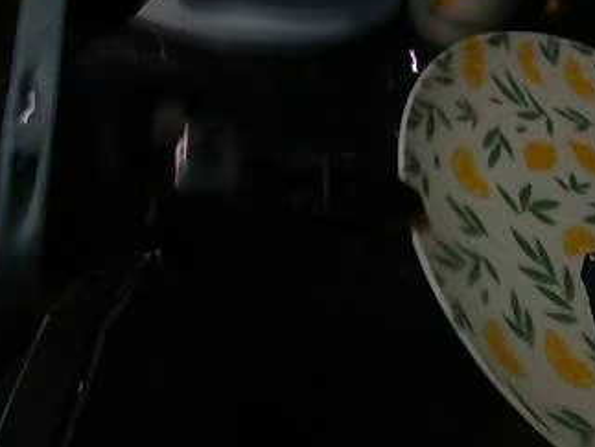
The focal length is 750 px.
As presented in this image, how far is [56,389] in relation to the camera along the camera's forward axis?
0.249 feet

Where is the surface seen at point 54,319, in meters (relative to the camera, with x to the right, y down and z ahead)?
(-0.027, 0.011, 0.085)

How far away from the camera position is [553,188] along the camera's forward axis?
0.288 m

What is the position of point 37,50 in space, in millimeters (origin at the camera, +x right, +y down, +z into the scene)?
(-48, -33, 137)

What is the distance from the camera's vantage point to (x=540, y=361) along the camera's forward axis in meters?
0.238

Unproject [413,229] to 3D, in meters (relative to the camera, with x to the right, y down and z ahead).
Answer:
(0.036, 0.001, 0.229)

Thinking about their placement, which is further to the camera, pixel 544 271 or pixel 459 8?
pixel 459 8

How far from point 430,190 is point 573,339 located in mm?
69

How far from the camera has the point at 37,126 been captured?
5.30 inches

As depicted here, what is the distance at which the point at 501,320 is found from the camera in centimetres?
24.0

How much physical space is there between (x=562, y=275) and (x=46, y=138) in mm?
194

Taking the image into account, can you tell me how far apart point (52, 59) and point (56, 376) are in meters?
0.079

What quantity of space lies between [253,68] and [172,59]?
0.157 feet

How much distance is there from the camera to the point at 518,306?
0.248m

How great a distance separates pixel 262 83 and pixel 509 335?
0.776ft

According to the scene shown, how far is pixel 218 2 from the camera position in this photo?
1.419 ft

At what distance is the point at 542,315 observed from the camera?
25.0 cm

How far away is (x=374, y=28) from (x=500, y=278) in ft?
0.926

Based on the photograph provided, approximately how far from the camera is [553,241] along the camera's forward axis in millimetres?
272
